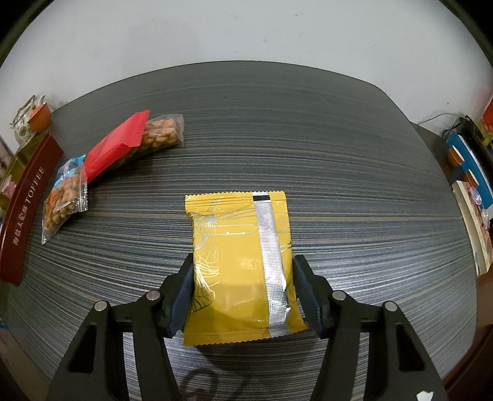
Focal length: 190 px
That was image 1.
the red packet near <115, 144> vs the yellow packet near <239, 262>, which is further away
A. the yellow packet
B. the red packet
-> B.
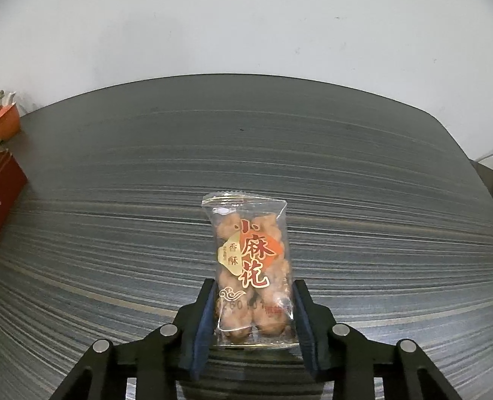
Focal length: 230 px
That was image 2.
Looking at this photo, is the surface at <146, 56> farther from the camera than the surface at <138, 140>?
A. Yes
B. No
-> A.
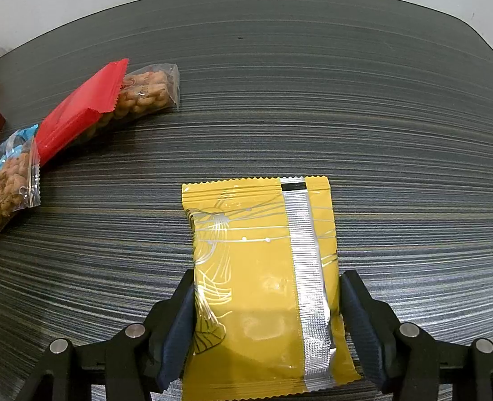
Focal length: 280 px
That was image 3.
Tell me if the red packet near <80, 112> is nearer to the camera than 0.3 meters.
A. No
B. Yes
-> B.
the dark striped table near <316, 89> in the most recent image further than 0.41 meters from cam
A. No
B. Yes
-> A.
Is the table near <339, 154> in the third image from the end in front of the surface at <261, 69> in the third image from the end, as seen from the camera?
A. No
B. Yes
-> B.
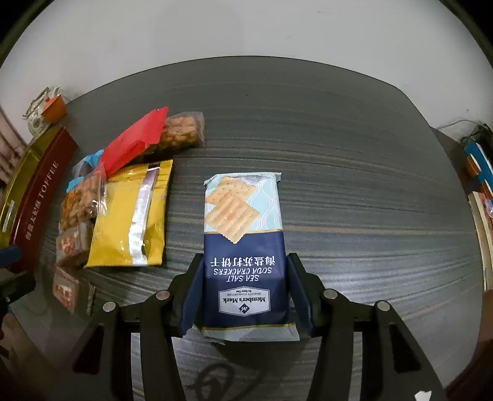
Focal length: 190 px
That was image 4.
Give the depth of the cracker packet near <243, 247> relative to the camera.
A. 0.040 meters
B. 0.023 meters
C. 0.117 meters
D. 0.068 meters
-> C.
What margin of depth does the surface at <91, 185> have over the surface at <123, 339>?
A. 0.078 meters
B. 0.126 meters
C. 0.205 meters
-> A.
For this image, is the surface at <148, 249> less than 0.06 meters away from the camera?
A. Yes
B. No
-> B.
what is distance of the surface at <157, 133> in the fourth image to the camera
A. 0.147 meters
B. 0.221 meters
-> A.
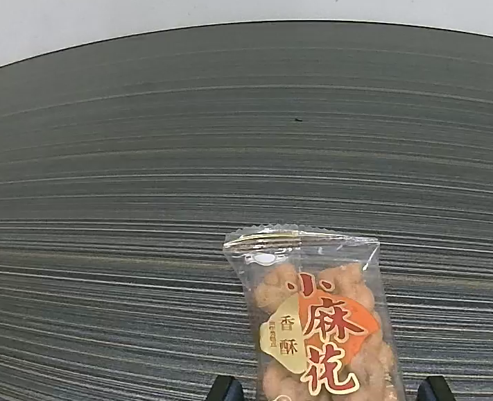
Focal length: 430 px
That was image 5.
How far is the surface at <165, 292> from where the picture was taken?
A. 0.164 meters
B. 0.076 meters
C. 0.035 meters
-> A.
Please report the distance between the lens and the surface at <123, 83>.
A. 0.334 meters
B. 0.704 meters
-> A.
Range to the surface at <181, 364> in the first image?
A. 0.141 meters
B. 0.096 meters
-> B.
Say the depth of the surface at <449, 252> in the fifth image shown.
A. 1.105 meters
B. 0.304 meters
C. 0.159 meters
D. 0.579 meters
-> C.
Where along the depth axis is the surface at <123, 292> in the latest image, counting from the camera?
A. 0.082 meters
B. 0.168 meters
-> B.
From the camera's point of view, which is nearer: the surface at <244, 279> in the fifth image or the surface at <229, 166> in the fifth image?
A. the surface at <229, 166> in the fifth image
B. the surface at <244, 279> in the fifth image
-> B.
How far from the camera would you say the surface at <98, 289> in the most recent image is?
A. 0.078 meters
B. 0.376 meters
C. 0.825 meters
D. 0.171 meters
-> D.
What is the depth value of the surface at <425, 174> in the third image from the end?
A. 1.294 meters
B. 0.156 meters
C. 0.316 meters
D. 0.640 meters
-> B.
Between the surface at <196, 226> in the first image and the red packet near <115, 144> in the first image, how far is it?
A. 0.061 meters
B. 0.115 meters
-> B.
